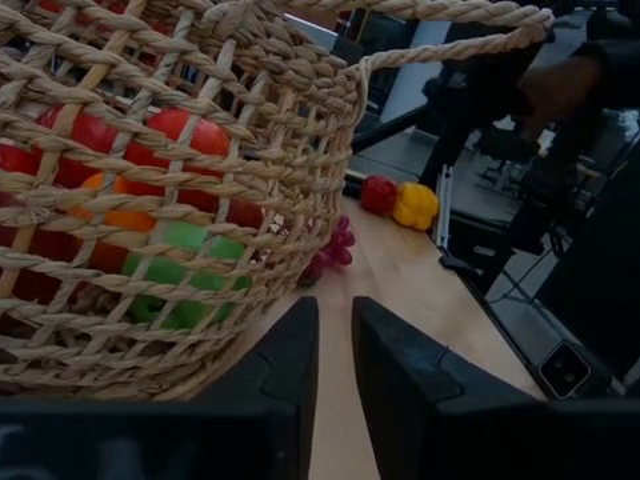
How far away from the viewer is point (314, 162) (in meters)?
0.267

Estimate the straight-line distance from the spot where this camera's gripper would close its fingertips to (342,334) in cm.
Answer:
27.8

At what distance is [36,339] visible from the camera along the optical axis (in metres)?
0.193

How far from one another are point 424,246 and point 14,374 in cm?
55.7

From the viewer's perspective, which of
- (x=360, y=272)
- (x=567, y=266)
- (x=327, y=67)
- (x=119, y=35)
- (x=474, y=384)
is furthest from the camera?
(x=567, y=266)

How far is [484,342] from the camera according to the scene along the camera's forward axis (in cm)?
46.5

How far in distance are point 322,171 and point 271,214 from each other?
0.061m

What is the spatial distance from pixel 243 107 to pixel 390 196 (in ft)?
1.730

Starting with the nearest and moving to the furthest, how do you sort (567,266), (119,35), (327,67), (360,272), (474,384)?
1. (474,384)
2. (119,35)
3. (327,67)
4. (360,272)
5. (567,266)

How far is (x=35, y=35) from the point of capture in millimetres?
171

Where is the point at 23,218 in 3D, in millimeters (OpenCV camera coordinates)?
(-122, -9, 171)

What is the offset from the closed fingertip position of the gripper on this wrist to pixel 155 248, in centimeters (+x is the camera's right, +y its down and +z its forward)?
(-8.2, -1.6, 8.9)

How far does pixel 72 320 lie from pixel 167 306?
0.142 feet

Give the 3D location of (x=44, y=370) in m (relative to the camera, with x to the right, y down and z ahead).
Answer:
(-0.138, 0.065, 0.208)

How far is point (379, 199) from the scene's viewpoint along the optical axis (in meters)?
0.719

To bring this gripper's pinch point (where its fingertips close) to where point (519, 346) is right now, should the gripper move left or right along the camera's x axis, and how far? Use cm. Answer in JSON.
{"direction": "right", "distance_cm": 21.3}

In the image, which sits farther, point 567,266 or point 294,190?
point 567,266

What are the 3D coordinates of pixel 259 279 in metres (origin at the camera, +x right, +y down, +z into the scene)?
(-0.036, 0.023, 0.255)

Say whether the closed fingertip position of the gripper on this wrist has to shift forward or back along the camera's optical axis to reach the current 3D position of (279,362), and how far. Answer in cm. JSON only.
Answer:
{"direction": "back", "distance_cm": 4.0}

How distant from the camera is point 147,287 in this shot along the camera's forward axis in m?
0.203

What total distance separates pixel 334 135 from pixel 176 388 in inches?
7.46

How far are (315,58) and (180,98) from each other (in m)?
0.094

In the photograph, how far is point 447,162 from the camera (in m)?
0.801

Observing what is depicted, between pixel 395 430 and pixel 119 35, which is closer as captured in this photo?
pixel 395 430

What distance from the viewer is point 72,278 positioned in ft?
0.607

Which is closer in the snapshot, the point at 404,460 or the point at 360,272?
the point at 404,460

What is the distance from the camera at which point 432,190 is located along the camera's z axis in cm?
80.1
